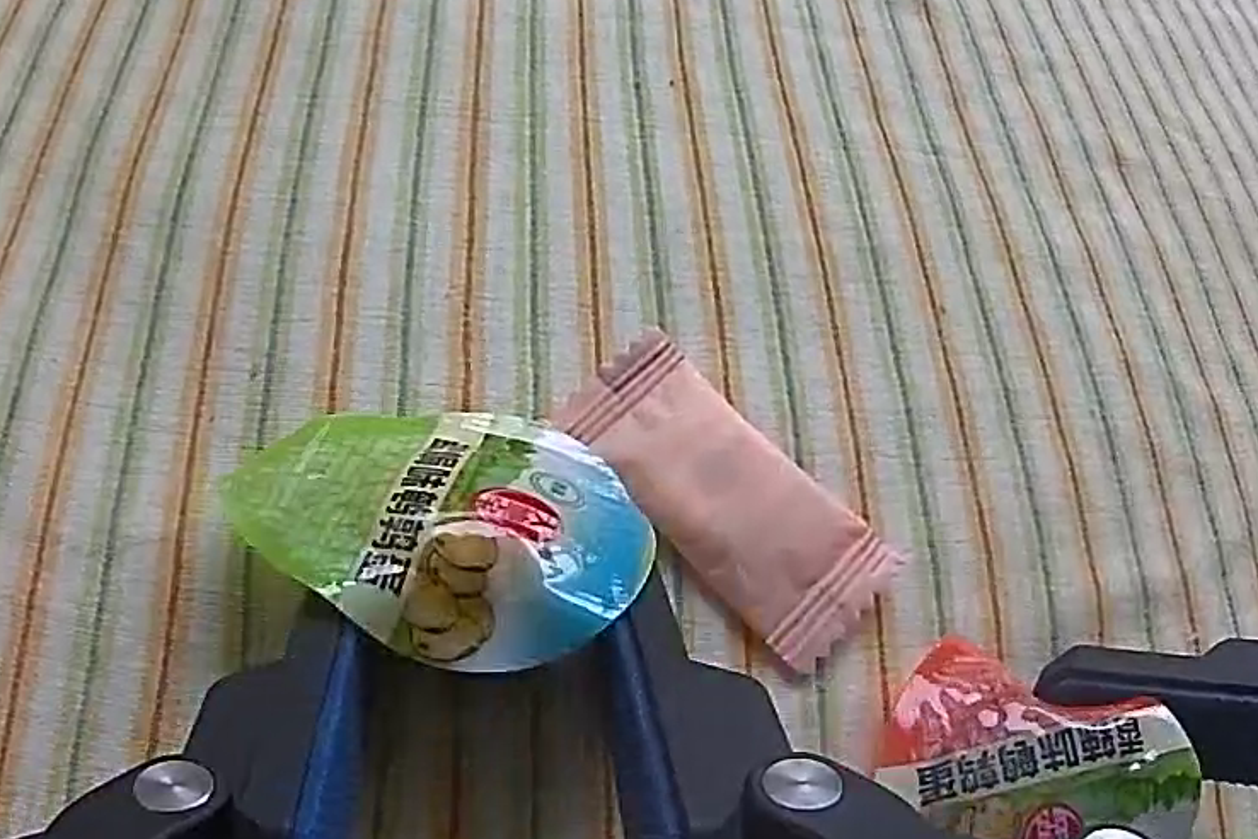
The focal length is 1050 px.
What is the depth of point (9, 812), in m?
0.106
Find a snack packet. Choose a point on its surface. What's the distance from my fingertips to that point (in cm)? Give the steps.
Where the fingertips would meet: at (482, 587), depth: about 13.1 cm
Snack packet: at (483, 541), depth: about 10.6 cm
Ahead = object depth - fingertip depth = 10.6 - 13.1 = -2.5 cm
Right of the fingertips: about 0.0 cm
Down from the fingertips: about -1.1 cm
Distance = sqrt(ahead^2 + right^2 + down^2) = sqrt((-2.5)^2 + 0.0^2 + (-1.1)^2) = 2.7 cm
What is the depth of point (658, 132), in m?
0.176
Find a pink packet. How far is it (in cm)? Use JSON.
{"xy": [757, 526], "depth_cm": 13.1}
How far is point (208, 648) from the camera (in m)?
0.121
